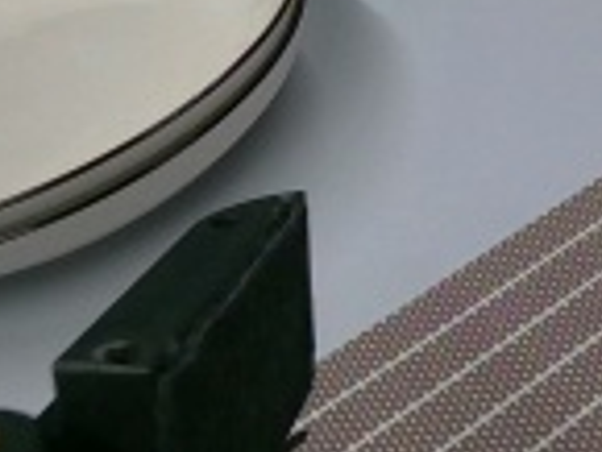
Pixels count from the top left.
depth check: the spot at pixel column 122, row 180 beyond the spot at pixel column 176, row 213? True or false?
false

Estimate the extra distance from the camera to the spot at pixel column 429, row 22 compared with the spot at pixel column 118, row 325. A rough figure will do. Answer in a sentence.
The extra depth of the spot at pixel column 429, row 22 over the spot at pixel column 118, row 325 is 22 centimetres.

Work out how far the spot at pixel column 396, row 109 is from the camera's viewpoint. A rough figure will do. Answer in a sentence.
In this image, the depth of the spot at pixel column 396, row 109 is roughly 27 centimetres.

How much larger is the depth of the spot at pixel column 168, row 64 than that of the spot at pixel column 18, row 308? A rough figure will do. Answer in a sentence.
Taking the spot at pixel column 18, row 308 as the reference, the spot at pixel column 168, row 64 is farther away by 4 centimetres.

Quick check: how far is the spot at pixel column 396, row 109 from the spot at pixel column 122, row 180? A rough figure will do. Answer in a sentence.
The estimated distance from the spot at pixel column 122, row 180 to the spot at pixel column 396, row 109 is 9 centimetres.

